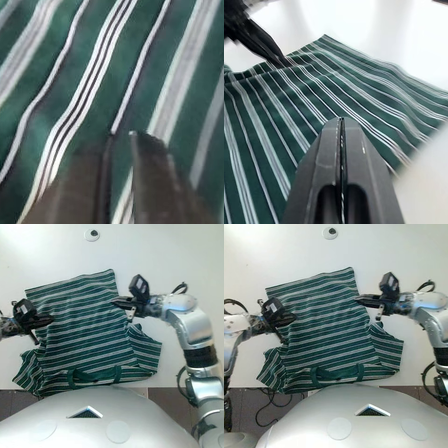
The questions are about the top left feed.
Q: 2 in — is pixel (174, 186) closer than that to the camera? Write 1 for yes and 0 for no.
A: 0
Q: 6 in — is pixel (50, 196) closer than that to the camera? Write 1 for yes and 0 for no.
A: 1
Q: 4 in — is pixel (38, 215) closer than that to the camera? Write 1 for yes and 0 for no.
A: 1
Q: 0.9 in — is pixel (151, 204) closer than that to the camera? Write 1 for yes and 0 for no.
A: 0
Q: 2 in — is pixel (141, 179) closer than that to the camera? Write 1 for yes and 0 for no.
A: 0
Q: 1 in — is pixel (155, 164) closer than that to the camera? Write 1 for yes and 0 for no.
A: 0
